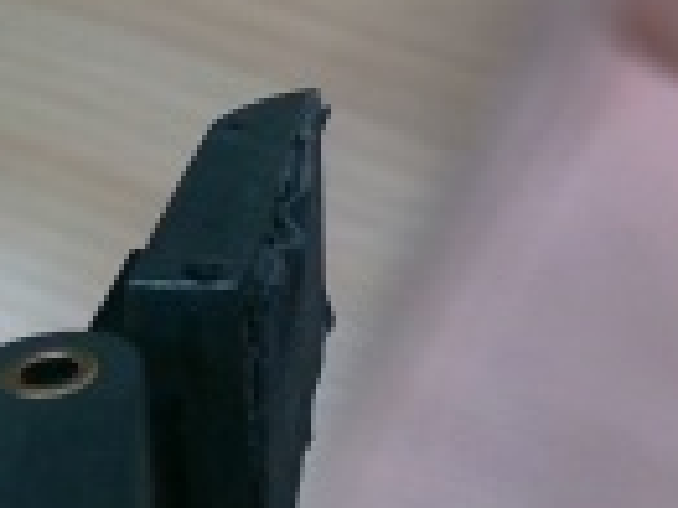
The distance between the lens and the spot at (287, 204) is 9 centimeters.
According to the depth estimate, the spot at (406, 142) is 20 centimeters from the camera.
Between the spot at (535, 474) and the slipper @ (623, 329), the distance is 3 centimeters.
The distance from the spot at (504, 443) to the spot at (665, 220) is 5 centimeters.
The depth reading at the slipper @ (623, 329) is 18 centimeters.
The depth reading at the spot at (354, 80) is 20 centimeters.
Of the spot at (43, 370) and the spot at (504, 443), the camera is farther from the spot at (504, 443).
